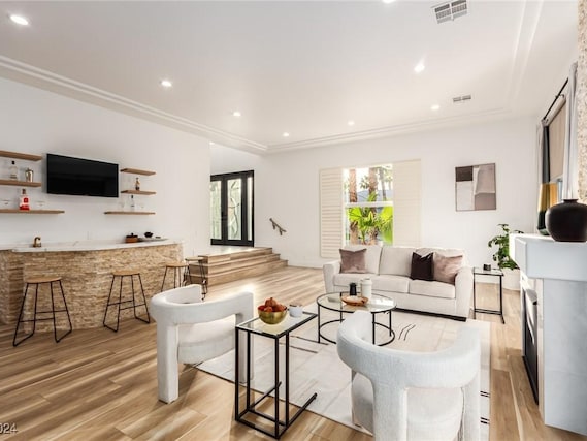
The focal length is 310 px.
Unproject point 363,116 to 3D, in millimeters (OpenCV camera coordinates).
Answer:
(1333, -1982, 5973)

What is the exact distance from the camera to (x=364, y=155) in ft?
24.4

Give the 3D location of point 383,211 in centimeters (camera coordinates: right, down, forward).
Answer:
(210, -22, 735)

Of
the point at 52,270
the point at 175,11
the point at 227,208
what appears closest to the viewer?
the point at 175,11

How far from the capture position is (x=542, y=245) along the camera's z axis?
6.57 feet

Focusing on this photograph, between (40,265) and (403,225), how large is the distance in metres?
6.35

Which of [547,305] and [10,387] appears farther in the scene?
[10,387]

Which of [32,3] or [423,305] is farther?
[423,305]

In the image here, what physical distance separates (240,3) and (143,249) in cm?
329

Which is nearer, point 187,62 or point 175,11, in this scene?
point 175,11

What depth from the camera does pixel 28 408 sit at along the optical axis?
2157mm

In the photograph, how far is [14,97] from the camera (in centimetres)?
429

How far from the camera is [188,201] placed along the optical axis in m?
6.85

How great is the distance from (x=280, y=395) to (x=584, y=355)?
6.46 ft

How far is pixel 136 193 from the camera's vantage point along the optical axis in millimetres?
5719

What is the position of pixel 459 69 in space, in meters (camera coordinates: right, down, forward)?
(2.20, -1.99, 4.17)

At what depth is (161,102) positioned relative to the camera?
5.21 m

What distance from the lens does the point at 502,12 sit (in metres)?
3.04

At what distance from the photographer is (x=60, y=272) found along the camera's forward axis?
3721mm

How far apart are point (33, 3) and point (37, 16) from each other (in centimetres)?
19

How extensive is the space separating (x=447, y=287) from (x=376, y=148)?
13.5 feet

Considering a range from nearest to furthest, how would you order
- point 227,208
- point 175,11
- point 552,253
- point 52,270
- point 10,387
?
point 552,253
point 10,387
point 175,11
point 52,270
point 227,208

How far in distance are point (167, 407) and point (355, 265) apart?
3.31 metres
